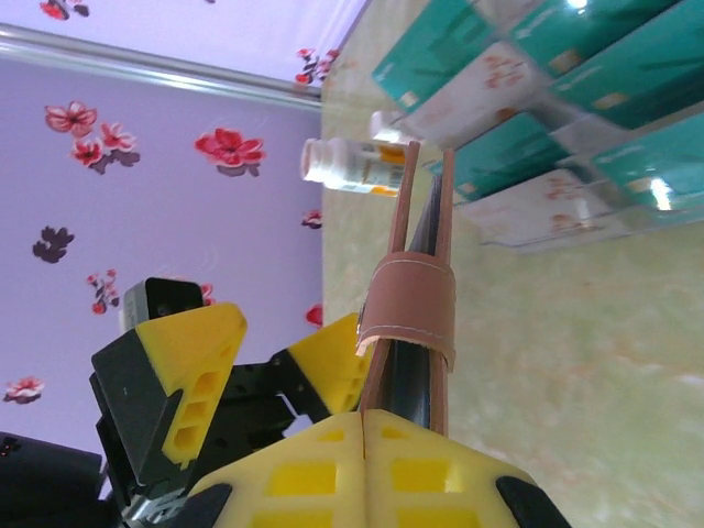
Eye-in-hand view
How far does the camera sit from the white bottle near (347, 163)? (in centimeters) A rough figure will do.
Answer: Depth: 41 cm.
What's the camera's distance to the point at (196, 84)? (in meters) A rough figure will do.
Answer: 0.73 m.
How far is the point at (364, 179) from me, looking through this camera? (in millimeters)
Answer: The camera is 423 mm from the point at (364, 179).
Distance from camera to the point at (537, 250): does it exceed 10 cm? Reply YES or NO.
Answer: YES
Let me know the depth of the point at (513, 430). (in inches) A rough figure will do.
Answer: I'd estimate 12 in.
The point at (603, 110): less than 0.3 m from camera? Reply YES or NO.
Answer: YES
